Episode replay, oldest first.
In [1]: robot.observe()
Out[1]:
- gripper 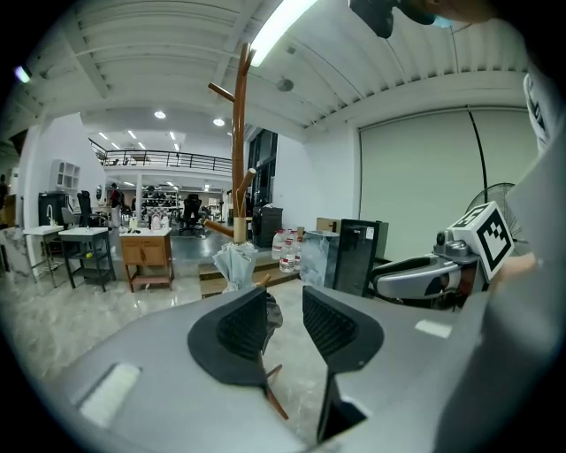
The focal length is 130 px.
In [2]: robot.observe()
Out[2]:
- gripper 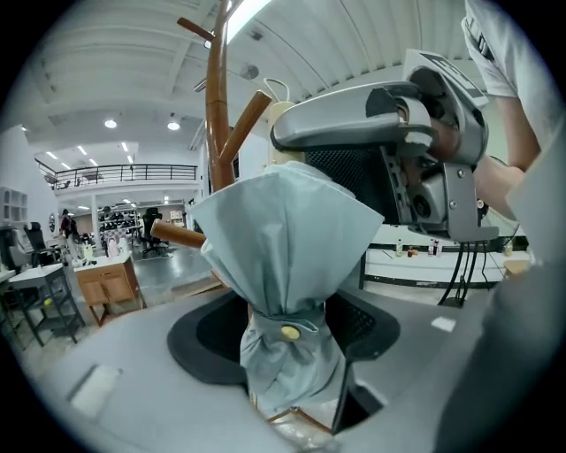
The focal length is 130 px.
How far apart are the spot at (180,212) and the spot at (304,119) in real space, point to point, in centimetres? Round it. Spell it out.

seven hundred fifteen centimetres

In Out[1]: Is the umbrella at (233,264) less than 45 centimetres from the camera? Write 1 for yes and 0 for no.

1

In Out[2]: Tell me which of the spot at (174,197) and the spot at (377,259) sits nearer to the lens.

the spot at (377,259)

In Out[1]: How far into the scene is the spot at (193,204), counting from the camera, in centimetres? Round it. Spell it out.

three hundred three centimetres

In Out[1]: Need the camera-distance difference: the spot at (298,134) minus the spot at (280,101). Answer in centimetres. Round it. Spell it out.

seventy-three centimetres

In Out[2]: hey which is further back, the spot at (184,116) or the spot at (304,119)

the spot at (184,116)

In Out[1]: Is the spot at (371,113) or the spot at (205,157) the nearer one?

the spot at (371,113)

